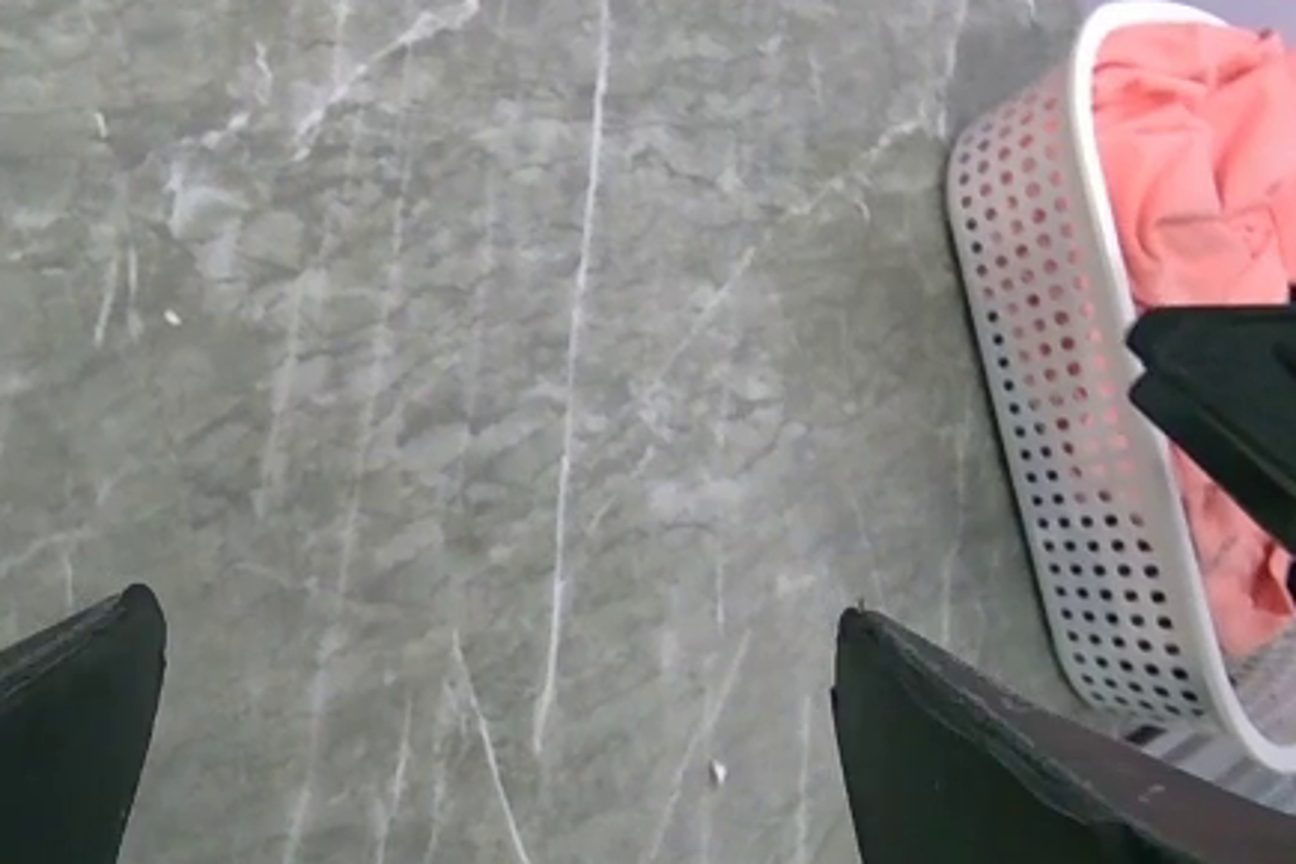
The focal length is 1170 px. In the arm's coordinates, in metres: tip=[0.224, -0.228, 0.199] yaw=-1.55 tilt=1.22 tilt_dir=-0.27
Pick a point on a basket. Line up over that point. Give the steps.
Basket: pixel (1068, 364)
Going straight down, the gripper lands at: (60, 691)
Offset right in the picture ≈ 0.386 m
Offset up in the picture ≈ 0.156 m
Picture right, in the arm's axes = (cos(yaw), sin(yaw)) = (cos(-1.55), sin(-1.55)) = (0.021, -1.000)
Picture up, in the arm's axes = (-sin(yaw), cos(yaw)) = (1.000, 0.021)
Move = offset right × picture right + offset up × picture up = 0.386 × (0.021, -1.000) + 0.156 × (1.000, 0.021) = (0.164, -0.383) m
Goal = tip + move = (0.224, -0.228) + (0.164, -0.383) = (0.388, -0.611) m
Distance to move = √(0.164² + (-0.383)²) = 0.417 m
Lined up to begin with (within 0.02 m)? 0.417 ≥ 0.02, so no
